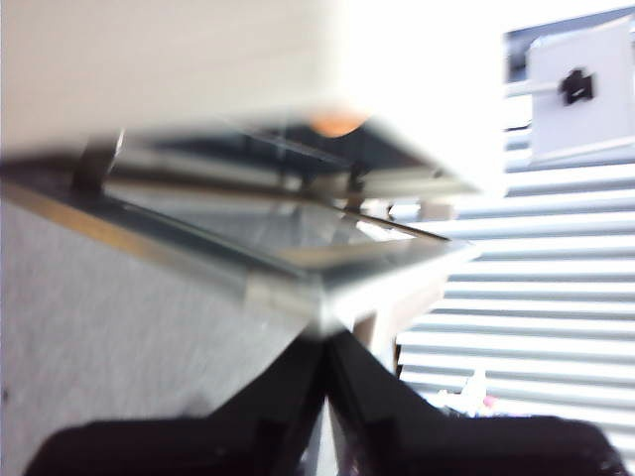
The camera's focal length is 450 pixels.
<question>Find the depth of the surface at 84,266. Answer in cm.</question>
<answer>25.1 centimetres</answer>
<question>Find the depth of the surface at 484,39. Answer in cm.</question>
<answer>25.5 centimetres</answer>
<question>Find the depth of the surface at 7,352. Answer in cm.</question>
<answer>21.3 centimetres</answer>
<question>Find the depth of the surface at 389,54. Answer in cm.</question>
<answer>10.7 centimetres</answer>
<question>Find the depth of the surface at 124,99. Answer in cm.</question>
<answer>11.3 centimetres</answer>
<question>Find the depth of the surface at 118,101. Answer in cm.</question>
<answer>11.4 centimetres</answer>
